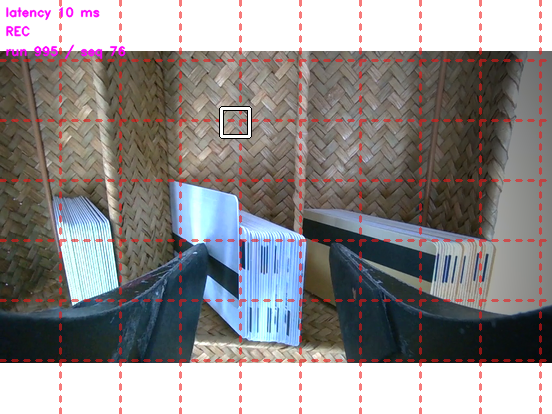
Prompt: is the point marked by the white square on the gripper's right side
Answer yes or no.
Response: no

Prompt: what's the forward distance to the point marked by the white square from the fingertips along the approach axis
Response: 73 millimetres

